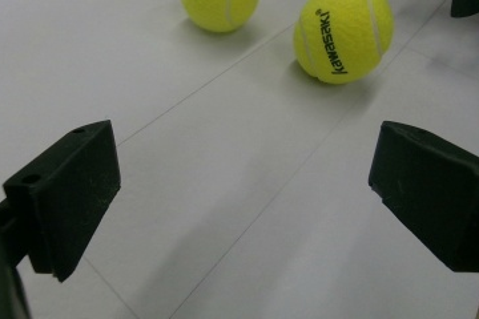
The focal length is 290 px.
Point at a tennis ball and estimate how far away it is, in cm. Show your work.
Pixel: (342, 36)
Endpoints: (293, 41), (390, 41)
Size in the image = 390 − 293 = 97 px
Actual size ≈ 6.3 cm
Depth = focal length × actual size / size in the image = 290 × 6.3 / 97 = 18.8 cm
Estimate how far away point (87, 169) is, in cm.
7.8
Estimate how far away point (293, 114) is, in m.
0.204
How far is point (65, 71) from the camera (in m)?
0.213
